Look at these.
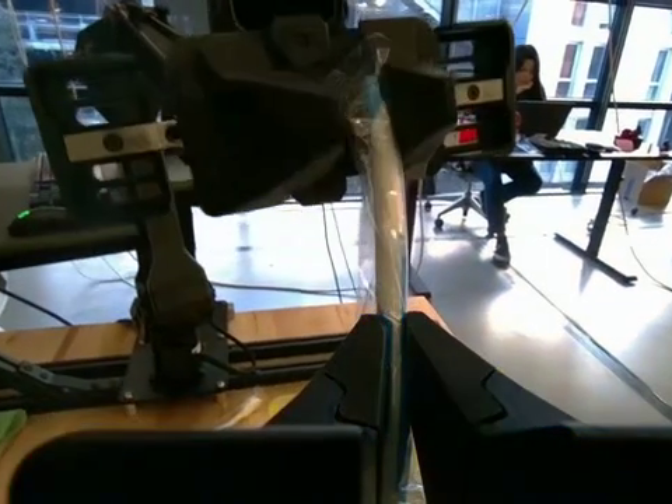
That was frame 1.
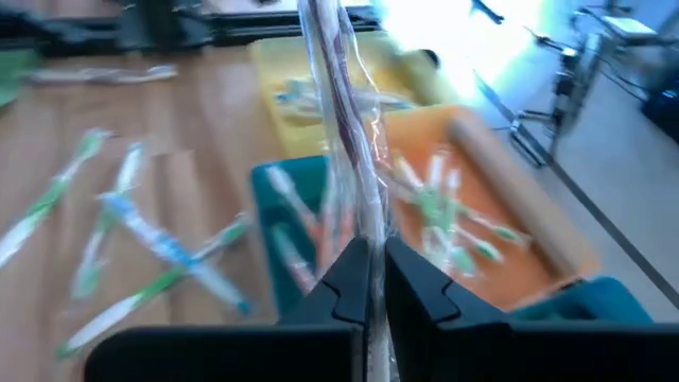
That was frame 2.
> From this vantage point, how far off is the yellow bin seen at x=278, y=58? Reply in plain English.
It's roughly 513 millimetres from the lens.
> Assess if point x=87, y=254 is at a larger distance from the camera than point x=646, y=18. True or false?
False.
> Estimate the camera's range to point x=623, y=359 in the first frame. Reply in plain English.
2036 millimetres or so.
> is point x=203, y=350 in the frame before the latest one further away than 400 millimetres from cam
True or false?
True.
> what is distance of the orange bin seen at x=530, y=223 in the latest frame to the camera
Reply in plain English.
Somewhere near 417 millimetres.
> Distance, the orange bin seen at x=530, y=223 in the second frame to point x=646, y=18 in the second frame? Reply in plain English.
Around 3767 millimetres, point to point.
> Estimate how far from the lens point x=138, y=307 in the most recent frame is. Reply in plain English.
311 millimetres or so.
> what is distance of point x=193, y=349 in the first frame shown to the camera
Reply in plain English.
Its depth is about 574 millimetres.
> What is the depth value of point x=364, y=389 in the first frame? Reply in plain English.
That's 67 millimetres.
